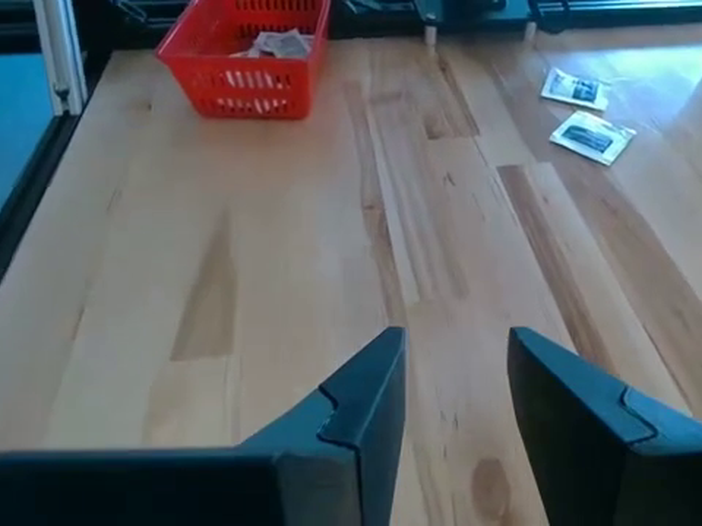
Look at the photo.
how far in front of the tool tip is the white packet located at (587, 133), along the approach
Use centimetres. A rough figure will do.
Around 31 cm.
What side-to-side motion aligns the claw with the white packet located at (587, 133) in centimetres? A rough figure will do.
Right: 13 cm.
